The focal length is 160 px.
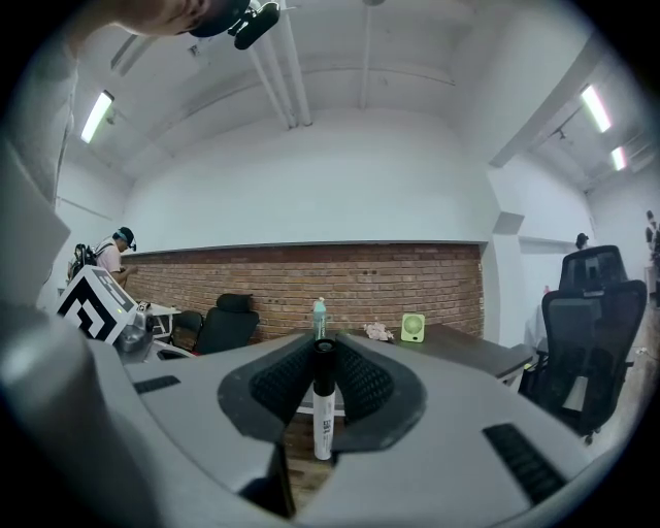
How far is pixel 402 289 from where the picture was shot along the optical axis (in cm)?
116.4

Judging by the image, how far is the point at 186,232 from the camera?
1.288 meters

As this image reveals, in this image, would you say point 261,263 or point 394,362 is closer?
point 394,362

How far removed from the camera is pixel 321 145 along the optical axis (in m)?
1.291

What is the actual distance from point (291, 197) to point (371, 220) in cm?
67.9

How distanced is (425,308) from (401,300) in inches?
8.74

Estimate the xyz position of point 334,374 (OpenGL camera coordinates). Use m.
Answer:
(0.004, -0.084, -0.099)

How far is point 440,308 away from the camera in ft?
3.621

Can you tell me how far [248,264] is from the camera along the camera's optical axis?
4.311ft

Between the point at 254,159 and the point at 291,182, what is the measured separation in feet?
1.882

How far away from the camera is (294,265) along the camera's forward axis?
1274mm

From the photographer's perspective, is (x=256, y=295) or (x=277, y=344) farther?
(x=256, y=295)

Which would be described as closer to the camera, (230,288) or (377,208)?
(377,208)

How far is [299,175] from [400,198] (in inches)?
34.49

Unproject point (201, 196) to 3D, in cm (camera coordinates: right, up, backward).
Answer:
(-138.6, 70.0, -133.9)

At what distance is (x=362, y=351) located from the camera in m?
0.084

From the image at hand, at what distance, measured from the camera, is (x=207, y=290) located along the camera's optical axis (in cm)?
131.1
